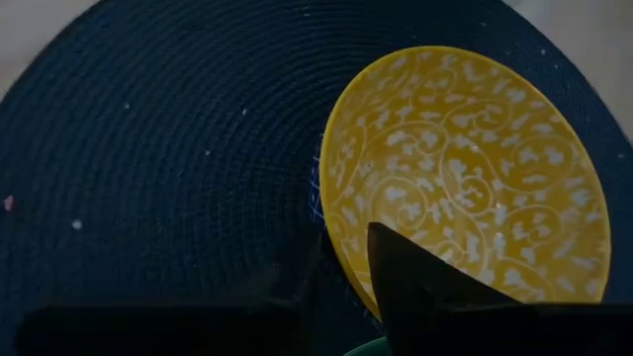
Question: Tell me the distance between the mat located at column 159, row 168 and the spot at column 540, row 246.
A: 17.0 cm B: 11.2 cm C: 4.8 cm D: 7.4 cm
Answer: A: 17.0 cm

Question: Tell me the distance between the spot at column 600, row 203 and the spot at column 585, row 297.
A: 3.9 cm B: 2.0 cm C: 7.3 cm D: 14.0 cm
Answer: A: 3.9 cm

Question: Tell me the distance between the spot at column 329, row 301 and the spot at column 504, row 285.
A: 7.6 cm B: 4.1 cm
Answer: A: 7.6 cm

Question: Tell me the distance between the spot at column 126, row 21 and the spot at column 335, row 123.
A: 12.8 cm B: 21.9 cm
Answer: A: 12.8 cm

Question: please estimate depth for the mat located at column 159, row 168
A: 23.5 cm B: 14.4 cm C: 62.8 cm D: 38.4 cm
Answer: B: 14.4 cm

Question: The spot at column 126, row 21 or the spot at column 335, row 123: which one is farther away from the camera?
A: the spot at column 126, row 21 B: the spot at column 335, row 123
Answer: A: the spot at column 126, row 21

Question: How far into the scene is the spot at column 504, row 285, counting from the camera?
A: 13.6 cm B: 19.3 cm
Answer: A: 13.6 cm

